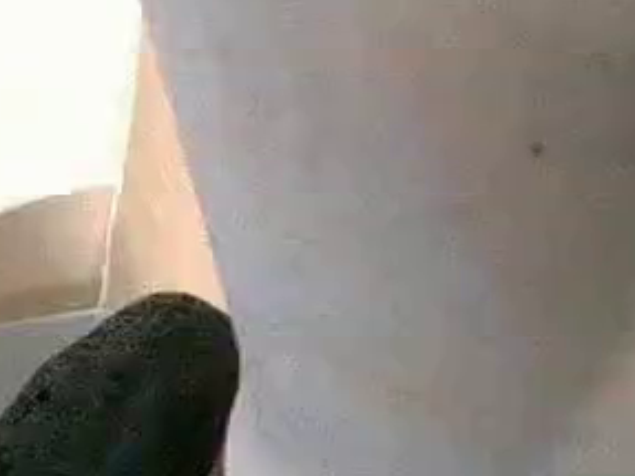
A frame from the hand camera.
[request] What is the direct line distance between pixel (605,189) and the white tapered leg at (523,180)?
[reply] 0.4 centimeters
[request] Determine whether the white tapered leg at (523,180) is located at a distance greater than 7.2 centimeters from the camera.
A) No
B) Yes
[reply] A) No
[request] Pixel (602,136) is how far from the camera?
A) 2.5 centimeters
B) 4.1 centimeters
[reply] B) 4.1 centimeters
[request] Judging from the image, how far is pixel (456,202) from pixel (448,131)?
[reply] 0.4 centimeters
